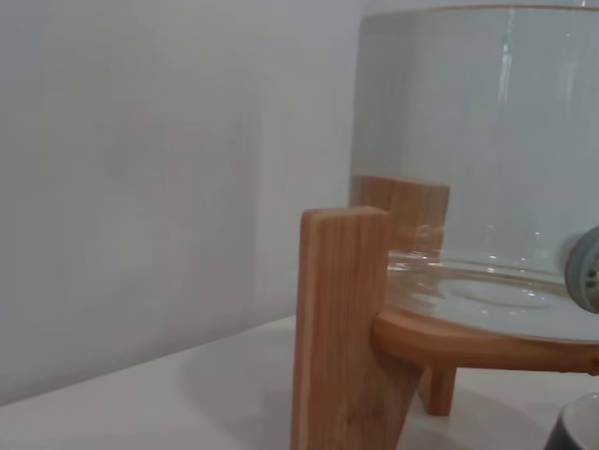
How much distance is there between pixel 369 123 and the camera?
0.254 metres

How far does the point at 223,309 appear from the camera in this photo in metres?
0.486

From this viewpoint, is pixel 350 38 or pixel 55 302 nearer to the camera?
pixel 55 302

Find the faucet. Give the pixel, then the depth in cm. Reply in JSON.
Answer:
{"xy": [596, 270], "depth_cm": 21.1}

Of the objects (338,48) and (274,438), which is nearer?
(274,438)

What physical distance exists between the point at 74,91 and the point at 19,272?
0.371 ft

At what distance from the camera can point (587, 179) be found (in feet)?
0.694

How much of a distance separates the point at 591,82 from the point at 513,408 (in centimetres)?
25.1

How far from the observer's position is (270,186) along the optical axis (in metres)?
0.493

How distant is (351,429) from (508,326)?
0.075 meters

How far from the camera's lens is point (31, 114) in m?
0.352

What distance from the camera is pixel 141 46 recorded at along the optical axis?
389 millimetres

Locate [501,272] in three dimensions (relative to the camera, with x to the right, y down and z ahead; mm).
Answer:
(74, 18, 227)

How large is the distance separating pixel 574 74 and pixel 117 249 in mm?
301

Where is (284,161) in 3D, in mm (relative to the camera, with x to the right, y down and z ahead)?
(-12, -51, 499)

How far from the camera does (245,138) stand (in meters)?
0.465

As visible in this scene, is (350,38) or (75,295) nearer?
(75,295)

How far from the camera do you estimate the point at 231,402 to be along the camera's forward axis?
0.379 m
